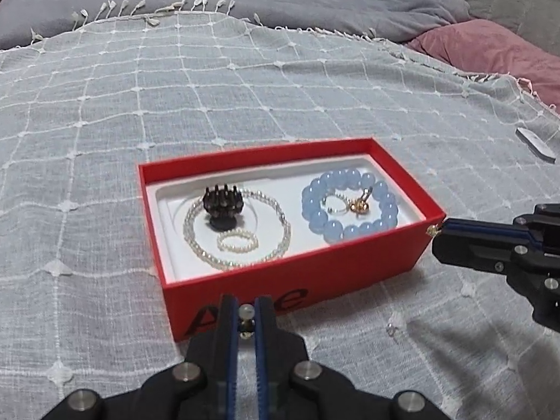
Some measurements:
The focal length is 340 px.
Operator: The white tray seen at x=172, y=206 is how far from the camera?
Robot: 199 millimetres.
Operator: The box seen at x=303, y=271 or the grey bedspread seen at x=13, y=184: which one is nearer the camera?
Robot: The box.
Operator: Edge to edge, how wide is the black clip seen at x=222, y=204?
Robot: 22 millimetres.
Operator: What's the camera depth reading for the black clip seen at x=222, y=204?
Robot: 192 millimetres.
